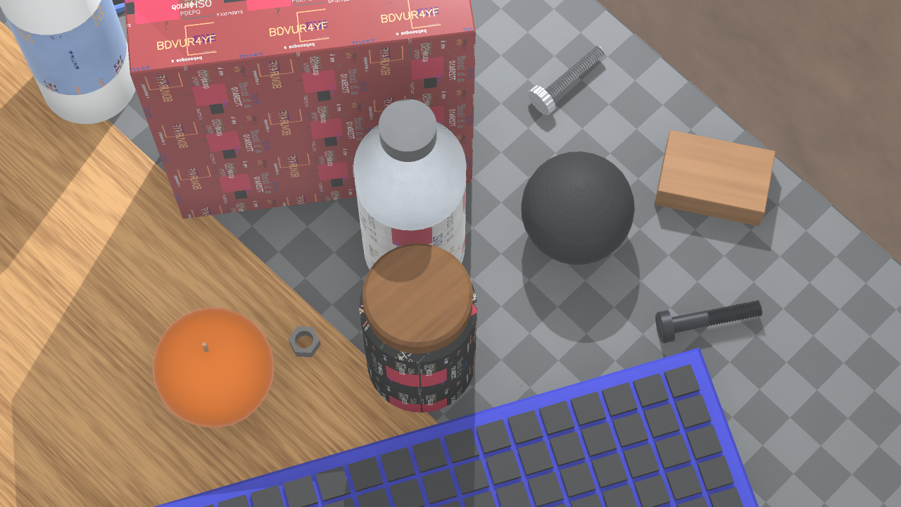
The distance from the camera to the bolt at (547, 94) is 1.096 meters.
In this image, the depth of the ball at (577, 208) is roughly 1.019 meters.
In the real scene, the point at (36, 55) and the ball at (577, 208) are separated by 0.324 meters, point to point.
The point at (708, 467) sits 1.011 meters from the camera.
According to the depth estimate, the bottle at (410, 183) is 0.942 meters from the camera.
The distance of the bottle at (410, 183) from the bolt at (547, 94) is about 0.184 meters.
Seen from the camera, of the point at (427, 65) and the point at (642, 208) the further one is the point at (642, 208).
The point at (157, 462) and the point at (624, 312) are 0.288 meters apart.
